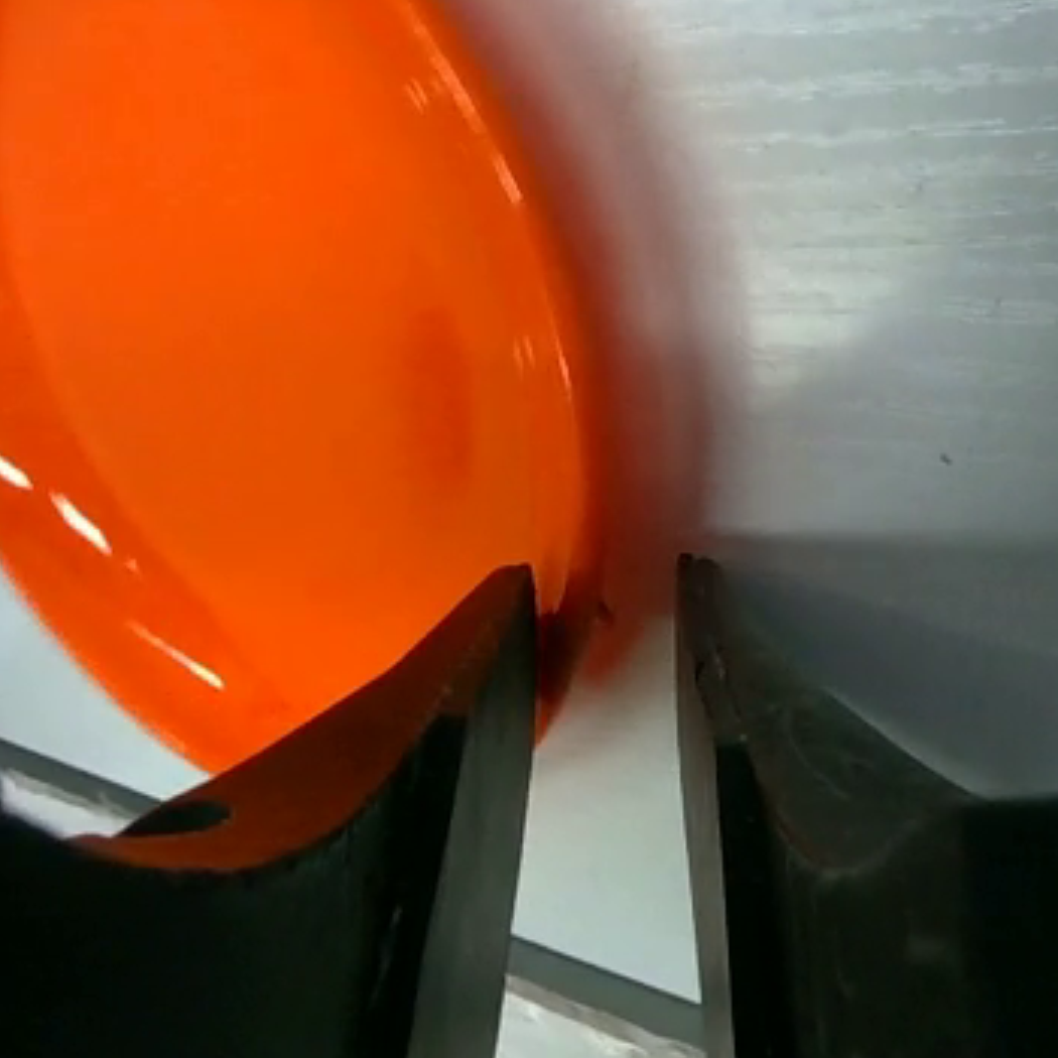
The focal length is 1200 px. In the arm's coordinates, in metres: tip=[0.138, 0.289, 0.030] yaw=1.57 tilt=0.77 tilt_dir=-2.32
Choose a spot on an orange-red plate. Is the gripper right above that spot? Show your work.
Orange-red plate: at (216, 279)
Where the gripper would land: (608, 595)
Offset right in the image ≈ -0.065 m
Offset up in the image ≈ 0.032 m
Image right, in the arm's axes = (cos(yaw), sin(yaw)) = (cos(1.57), sin(1.57)) = (0.001, 1.000)
Image up, in the arm's axes = (-sin(yaw), cos(yaw)) = (-1.000, 0.001)
Move = offset right × image right + offset up × image up = -0.065 × (0.001, 1.000) + 0.032 × (-1.000, 0.001) = (-0.032, -0.065) m
Goal = tip + move = (0.138, 0.289) + (-0.032, -0.065) = (0.106, 0.224) m
Length of the move = √((-0.032)² + (-0.065)²) = 0.072 m
Lined up (within 0.02 m)? 0.072 ≥ 0.02, so no
